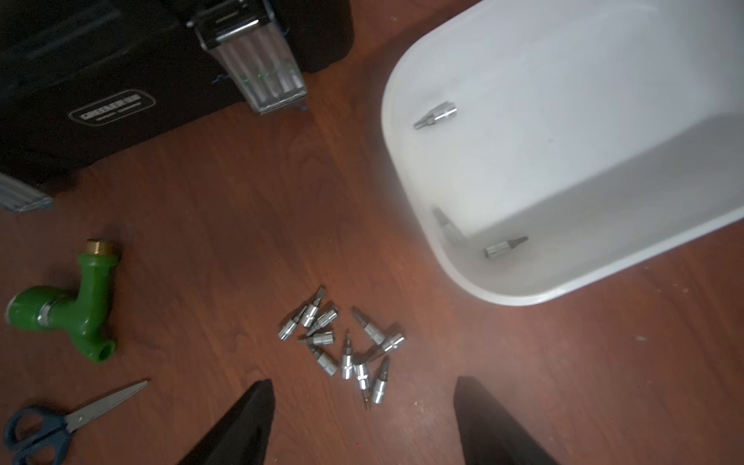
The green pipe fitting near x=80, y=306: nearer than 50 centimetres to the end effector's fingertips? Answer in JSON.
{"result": true}
